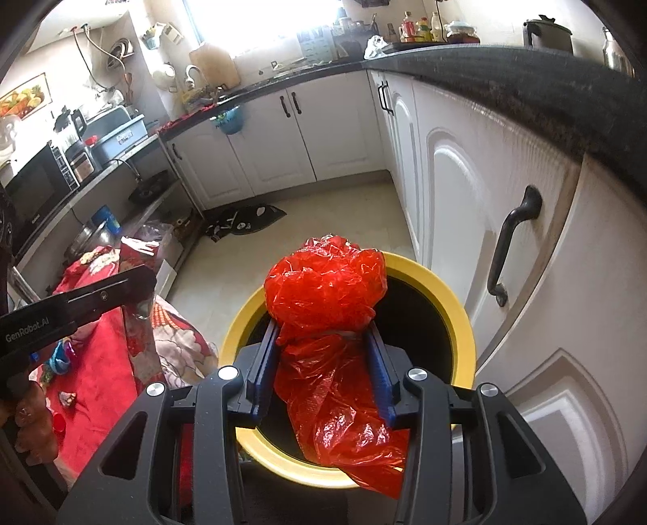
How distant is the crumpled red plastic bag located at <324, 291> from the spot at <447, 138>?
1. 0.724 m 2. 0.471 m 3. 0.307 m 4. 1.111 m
3. 0.307 m
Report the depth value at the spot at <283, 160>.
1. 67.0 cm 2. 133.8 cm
2. 133.8 cm
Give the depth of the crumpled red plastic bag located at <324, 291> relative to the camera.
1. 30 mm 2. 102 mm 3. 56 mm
2. 102 mm
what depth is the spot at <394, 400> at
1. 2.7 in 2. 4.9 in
1. 2.7 in
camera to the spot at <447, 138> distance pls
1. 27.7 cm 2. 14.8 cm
1. 27.7 cm
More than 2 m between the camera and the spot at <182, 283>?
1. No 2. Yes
1. No
